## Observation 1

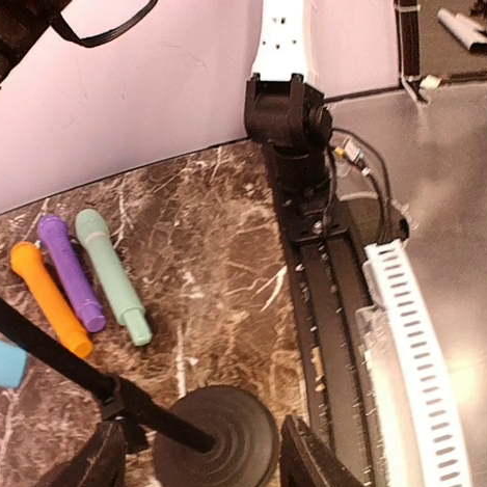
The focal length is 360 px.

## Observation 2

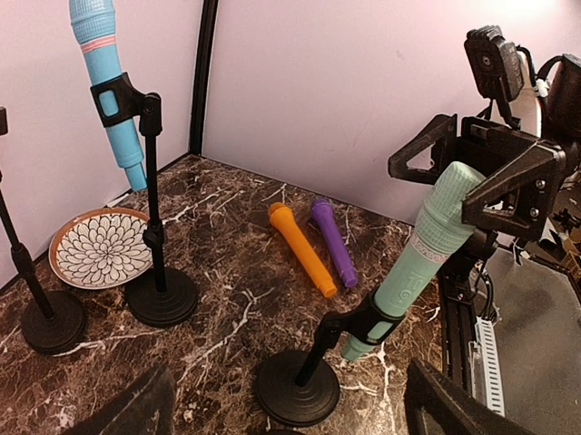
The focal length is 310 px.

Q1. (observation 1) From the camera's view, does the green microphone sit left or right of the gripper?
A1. left

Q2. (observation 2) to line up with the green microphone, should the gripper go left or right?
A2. right

